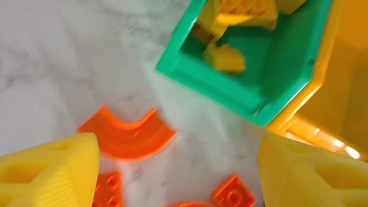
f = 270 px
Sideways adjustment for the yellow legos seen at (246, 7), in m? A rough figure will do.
0.06 right
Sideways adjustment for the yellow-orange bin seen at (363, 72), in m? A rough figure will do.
0.23 right
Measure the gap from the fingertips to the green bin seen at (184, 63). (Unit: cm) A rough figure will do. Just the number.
15
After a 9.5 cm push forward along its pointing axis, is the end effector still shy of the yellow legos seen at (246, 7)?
yes
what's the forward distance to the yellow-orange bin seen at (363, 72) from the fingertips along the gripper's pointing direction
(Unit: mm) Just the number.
220
